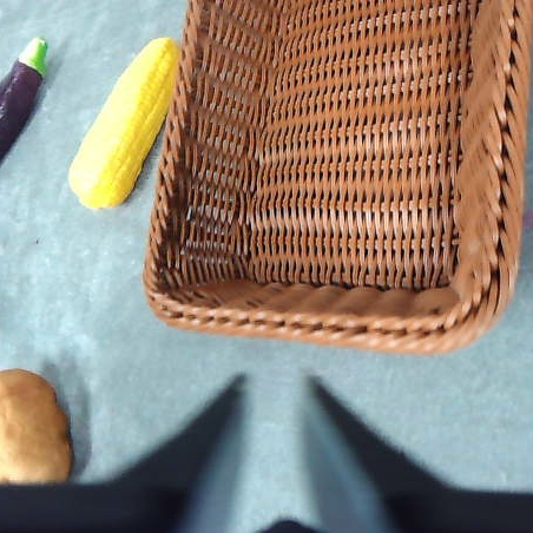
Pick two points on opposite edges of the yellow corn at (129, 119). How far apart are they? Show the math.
True size ≈ 13.7 cm
Edge pixels: (87, 206), (170, 39)
Size in pixels = √((170 - 87)² + (206 - 39)²) = 186 px
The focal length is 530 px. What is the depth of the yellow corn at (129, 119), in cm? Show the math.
Distance from the camera = focal length · true size / size in pixels = 530 · 13.7 / 186 = 39.0 cm
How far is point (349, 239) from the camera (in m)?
0.298
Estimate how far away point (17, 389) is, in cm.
35.7
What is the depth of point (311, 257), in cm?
30.7
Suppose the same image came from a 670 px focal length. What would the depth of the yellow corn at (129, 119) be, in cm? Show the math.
Distance from the camera = focal length · true size / size in pixels = 670 · 13.7 / 186 = 49.3 cm
